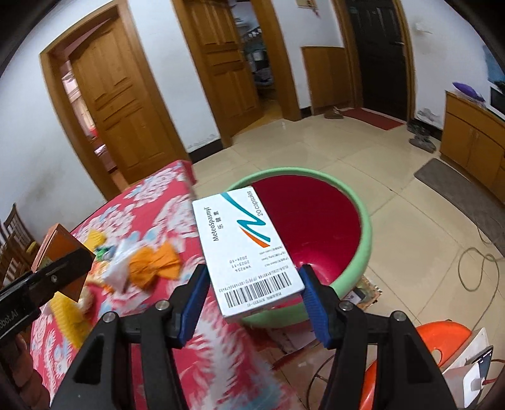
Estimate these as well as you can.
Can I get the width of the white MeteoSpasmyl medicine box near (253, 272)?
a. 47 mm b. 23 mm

a. 47 mm

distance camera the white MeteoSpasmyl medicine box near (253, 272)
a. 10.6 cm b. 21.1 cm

a. 10.6 cm

